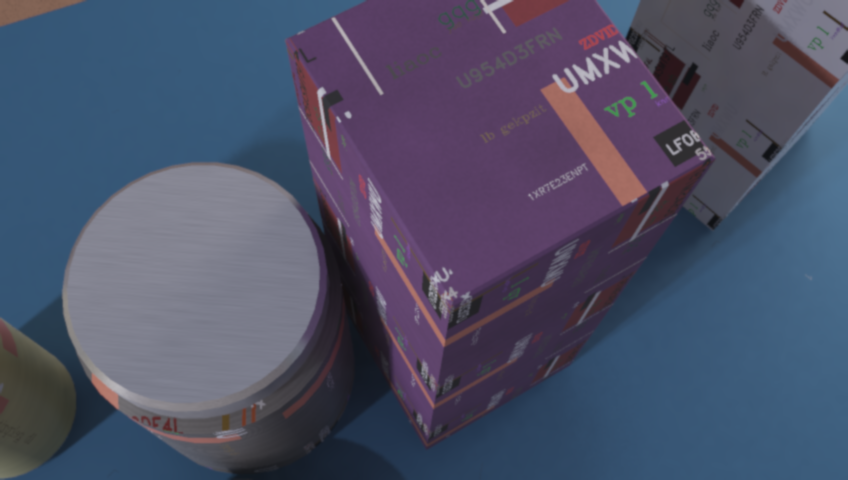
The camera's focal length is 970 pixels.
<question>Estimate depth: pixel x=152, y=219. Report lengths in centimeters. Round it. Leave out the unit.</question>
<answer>29</answer>
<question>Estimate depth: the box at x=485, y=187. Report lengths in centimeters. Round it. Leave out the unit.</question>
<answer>21</answer>
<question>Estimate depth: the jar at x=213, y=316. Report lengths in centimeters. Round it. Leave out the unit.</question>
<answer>28</answer>
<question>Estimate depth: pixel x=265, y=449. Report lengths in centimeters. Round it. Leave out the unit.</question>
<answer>33</answer>
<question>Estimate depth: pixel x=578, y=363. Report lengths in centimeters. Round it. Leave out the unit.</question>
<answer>40</answer>
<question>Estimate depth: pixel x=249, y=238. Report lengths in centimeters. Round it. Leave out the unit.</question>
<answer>29</answer>
